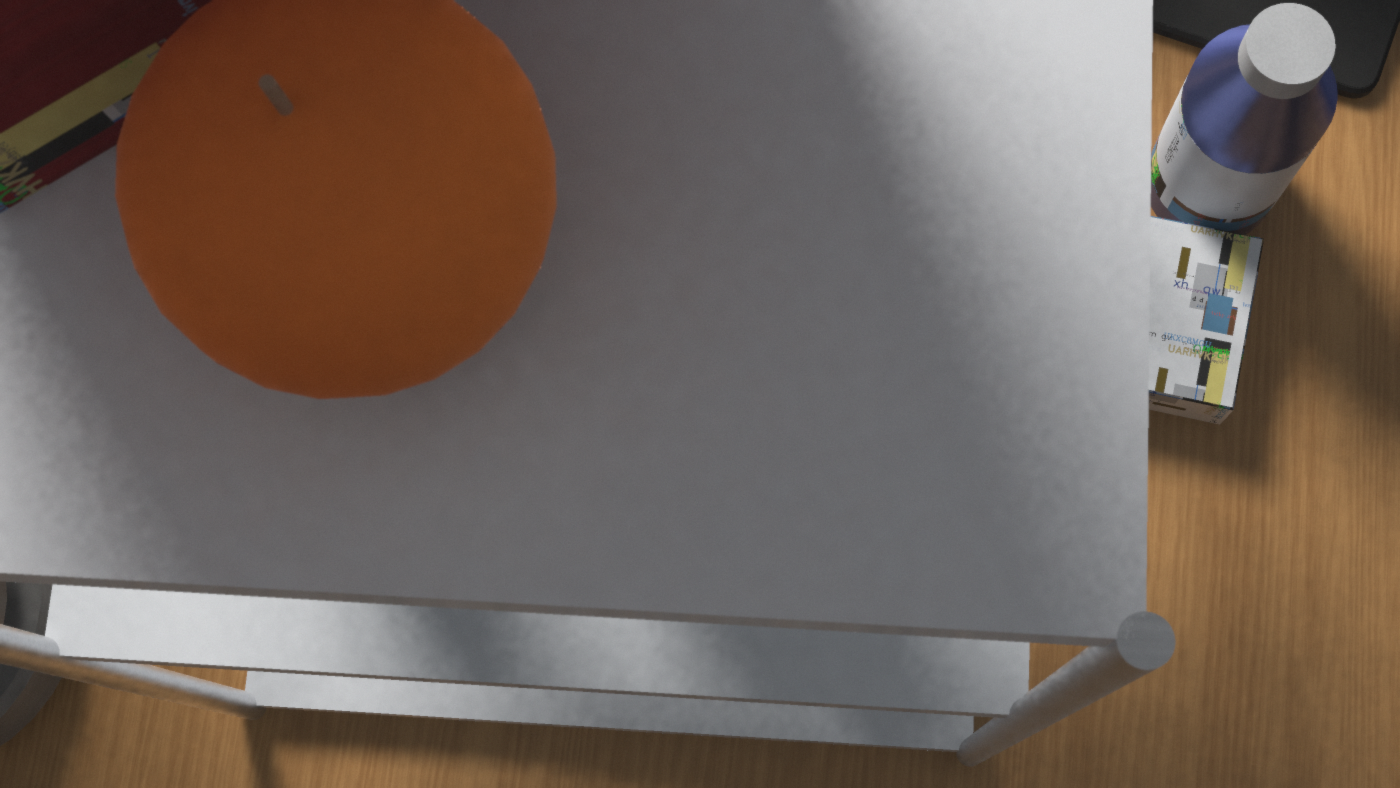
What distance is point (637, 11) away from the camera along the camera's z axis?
365 mm

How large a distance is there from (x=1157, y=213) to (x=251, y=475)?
50.5cm

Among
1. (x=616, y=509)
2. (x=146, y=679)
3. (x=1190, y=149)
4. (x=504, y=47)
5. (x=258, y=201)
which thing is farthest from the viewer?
(x=1190, y=149)

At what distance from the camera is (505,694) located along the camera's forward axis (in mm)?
723

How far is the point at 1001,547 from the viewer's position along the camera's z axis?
0.336 m

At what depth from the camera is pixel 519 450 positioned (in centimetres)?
34.6

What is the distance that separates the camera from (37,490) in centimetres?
35.0

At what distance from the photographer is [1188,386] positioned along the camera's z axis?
722 millimetres

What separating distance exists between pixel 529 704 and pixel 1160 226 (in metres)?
0.312

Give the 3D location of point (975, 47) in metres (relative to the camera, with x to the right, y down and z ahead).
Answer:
(0.053, -0.067, 0.359)

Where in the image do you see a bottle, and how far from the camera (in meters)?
(1245, 120), 0.660 meters

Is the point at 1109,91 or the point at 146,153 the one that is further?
the point at 1109,91

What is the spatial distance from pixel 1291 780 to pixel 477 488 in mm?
471

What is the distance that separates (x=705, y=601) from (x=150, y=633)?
261mm

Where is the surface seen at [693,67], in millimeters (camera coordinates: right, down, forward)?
(-1, -64, 362)

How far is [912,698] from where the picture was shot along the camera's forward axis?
522 mm

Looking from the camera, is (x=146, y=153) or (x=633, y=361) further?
(x=633, y=361)

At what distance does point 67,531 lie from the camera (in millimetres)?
347
